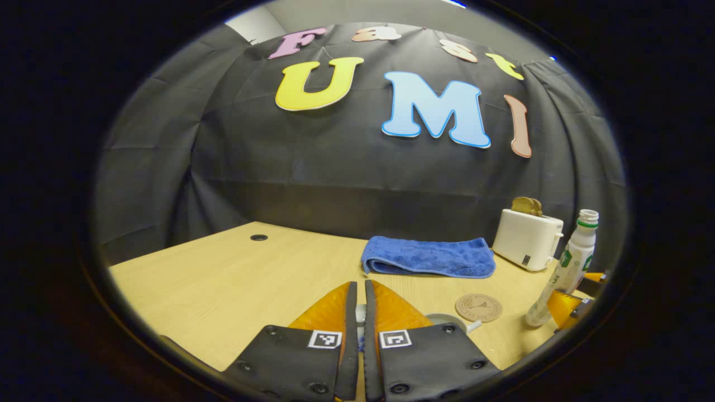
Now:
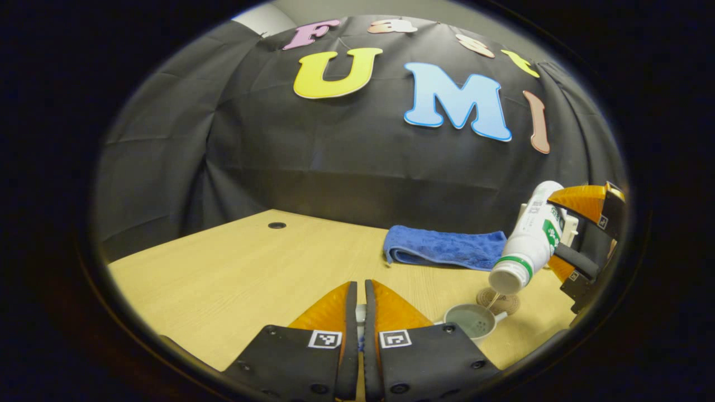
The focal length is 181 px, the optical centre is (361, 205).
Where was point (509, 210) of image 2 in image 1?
[490, 216]
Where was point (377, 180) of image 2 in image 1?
[356, 191]
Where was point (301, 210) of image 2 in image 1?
[282, 223]
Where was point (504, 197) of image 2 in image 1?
[484, 203]
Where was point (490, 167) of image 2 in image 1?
[469, 174]
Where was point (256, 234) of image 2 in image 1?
[240, 246]
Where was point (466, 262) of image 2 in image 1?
[445, 270]
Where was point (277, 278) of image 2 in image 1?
[259, 289]
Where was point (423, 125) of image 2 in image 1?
[400, 136]
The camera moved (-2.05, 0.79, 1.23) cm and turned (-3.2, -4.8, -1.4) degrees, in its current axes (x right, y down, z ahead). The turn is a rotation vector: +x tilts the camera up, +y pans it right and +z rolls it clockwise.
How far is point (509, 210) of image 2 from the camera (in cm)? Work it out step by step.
Same point in image 1: (490, 216)
Lens distortion: too large to triangulate
Depth by eye ≈ 53.9 cm
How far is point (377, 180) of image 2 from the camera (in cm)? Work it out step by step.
Same point in image 1: (356, 191)
Lens distortion: small
With the camera's turn undone = (356, 191) rotated by (3.2, 4.8, 1.4) degrees = (372, 181)
Shift in x = 372 − 377 = -5 px, too small to triangulate
Depth by eye ≈ 61.9 cm
